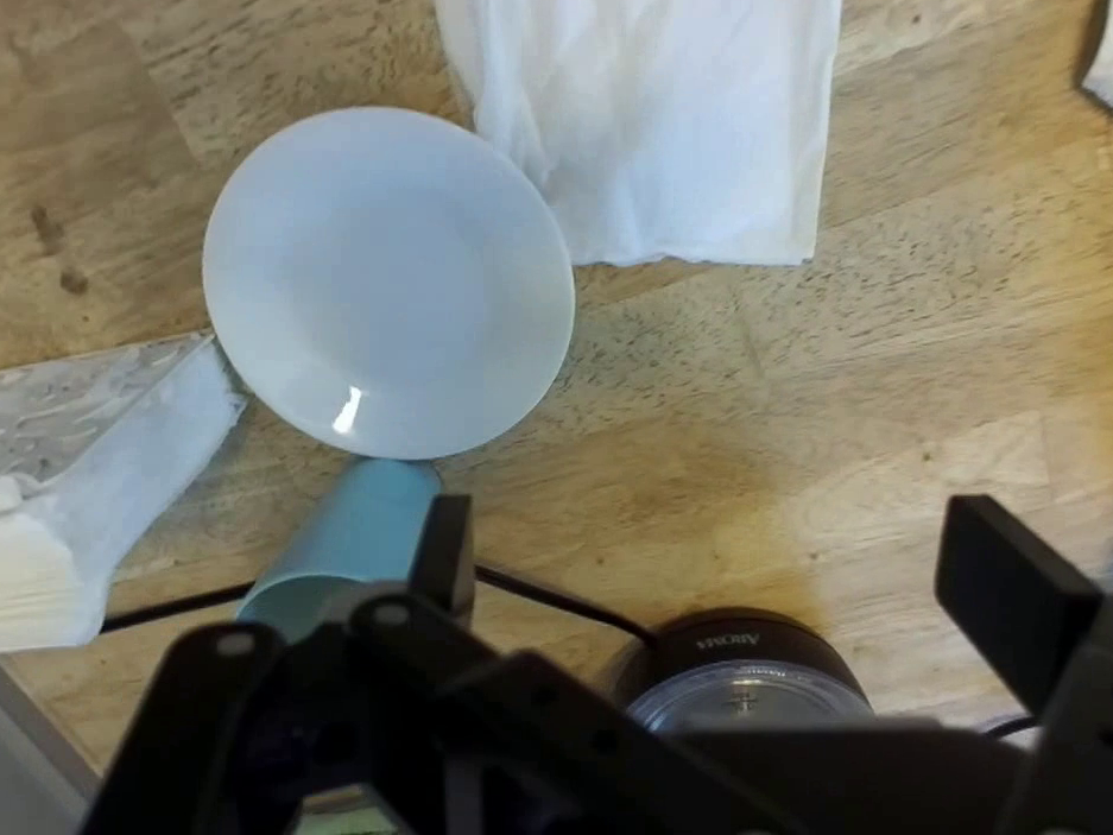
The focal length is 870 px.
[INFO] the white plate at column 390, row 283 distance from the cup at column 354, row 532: 11.8 cm
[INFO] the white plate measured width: 16.7 cm
